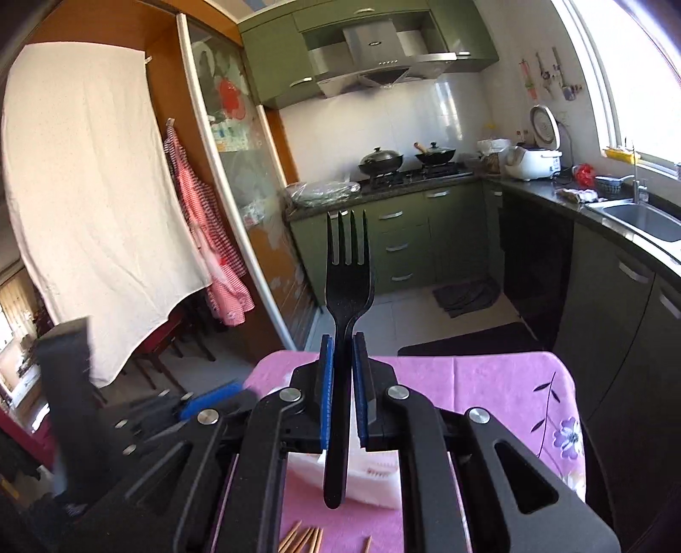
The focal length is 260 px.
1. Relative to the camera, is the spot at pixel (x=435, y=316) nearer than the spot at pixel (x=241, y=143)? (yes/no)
no
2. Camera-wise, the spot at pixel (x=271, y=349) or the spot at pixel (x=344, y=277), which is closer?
the spot at pixel (x=344, y=277)
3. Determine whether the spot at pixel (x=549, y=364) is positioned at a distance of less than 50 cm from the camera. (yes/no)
yes
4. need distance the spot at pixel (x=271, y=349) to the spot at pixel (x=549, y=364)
139 cm
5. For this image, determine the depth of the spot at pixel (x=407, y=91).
160 cm
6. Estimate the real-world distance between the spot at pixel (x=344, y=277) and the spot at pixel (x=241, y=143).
146 cm
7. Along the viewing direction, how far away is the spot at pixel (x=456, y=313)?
156 cm
